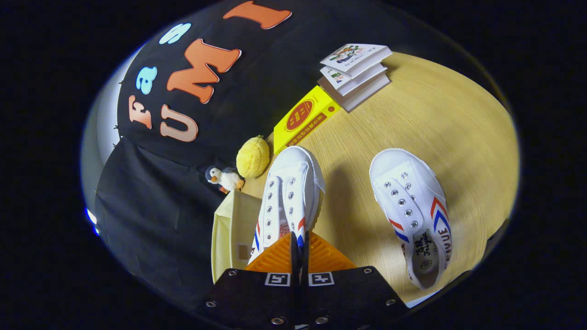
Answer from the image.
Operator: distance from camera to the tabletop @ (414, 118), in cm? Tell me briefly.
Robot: The range from the camera to the tabletop @ (414, 118) is 19.7 cm.
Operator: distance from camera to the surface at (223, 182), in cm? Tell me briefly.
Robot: Looking through the camera, the surface at (223, 182) is about 71.8 cm away.
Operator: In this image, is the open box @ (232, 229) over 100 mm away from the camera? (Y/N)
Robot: Y
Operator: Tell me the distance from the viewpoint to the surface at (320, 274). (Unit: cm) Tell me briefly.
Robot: The surface at (320, 274) is at a depth of 6.2 cm.
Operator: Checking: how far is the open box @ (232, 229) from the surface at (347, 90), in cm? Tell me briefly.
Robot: The distance from the open box @ (232, 229) to the surface at (347, 90) is 41.0 cm.
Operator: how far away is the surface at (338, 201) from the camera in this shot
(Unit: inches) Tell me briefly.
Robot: The distance from the camera to the surface at (338, 201) is 10.5 in.
